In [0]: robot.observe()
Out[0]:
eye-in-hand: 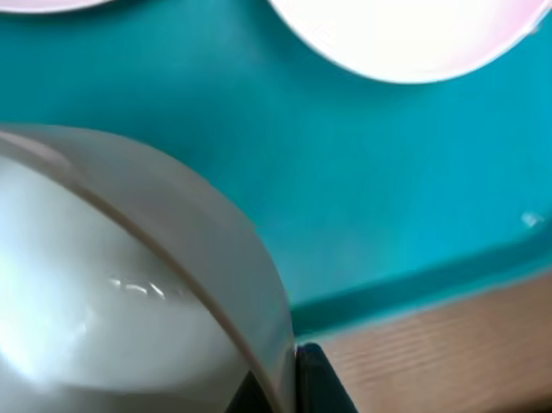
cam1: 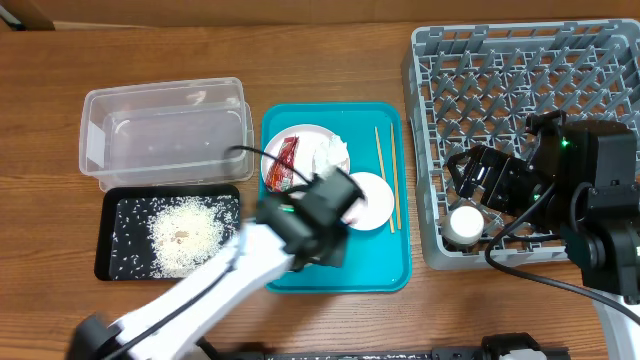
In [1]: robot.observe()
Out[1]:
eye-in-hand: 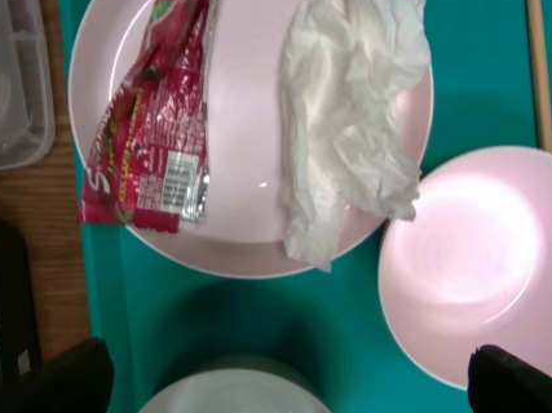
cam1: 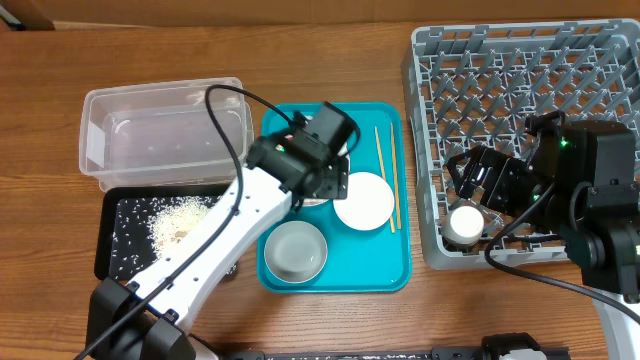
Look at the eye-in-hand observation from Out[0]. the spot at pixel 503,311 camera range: 9.2 inches
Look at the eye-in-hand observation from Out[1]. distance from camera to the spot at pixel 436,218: 8.9 inches
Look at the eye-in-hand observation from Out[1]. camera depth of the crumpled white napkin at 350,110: 7.8 inches
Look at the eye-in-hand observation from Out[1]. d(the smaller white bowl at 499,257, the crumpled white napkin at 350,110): 4.8 inches
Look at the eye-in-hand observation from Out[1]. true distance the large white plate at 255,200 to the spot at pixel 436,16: 5.6 inches
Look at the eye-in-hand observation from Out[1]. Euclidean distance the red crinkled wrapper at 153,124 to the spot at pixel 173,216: 2.0 inches
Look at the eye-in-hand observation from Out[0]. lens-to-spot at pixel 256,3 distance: 7.1 inches
